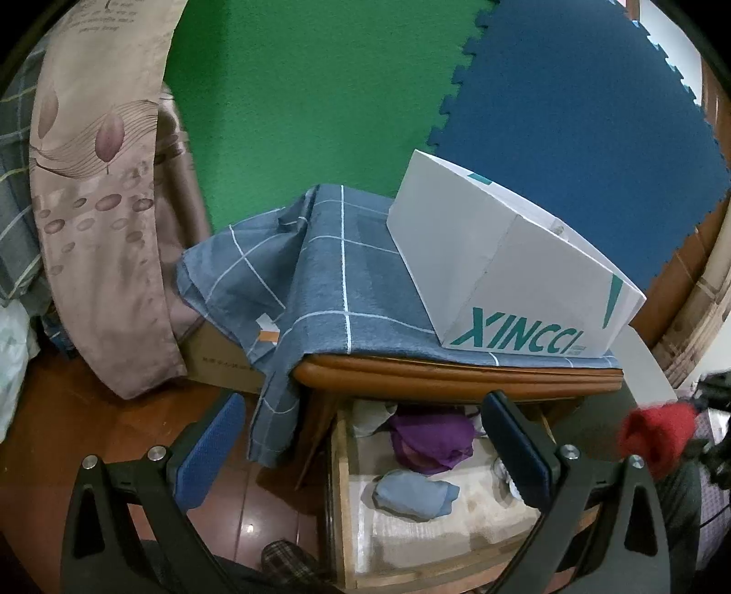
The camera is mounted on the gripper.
The segment joining the spot at <494, 96> and the wooden nightstand at <457, 377> has a length of 55.1 cm.
From the viewpoint of this photo, the wooden nightstand at <457, 377> is 20.2 cm away.
The spot at <175, 336> has a depth from the camera of 46.2 cm.
